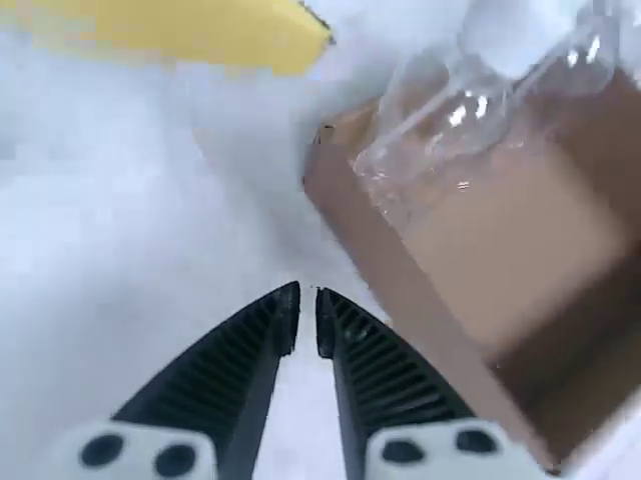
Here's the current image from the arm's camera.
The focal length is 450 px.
Determine whether pixel (x=201, y=198) or pixel (x=96, y=443) is closer to the camera. Reply in plain English.
=> The closer one is pixel (x=96, y=443).
Estimate the real-world distance between the box seen at (x=481, y=260) and pixel (x=456, y=408). A rough figure will do. Reply in plain English.
=> Approximately 17 cm.
Depth of the box seen at (x=481, y=260) from the viewer? A rough figure will do. Reply in plain English.
=> Looks like 24 cm.
Say the depth of pixel (x=456, y=408). A rough figure will do. Reply in plain English.
=> The camera is 9 cm from pixel (x=456, y=408).
Is pixel (x=203, y=85) nearer the camera than pixel (x=29, y=299), or is it the reverse? Reply in plain English.
=> It's pixel (x=29, y=299).
Need depth of pixel (x=240, y=268) from the camera. A rough figure will do. Reply in plain English.
=> 21 cm.
What is the distance between pixel (x=96, y=443) and pixel (x=201, y=198), measured point to point? A rough figure will do. Reply in plain English.
=> It's about 16 cm.
the depth at pixel (x=273, y=333)? A rough figure will do. Reply in plain English.
=> I'd estimate 11 cm.
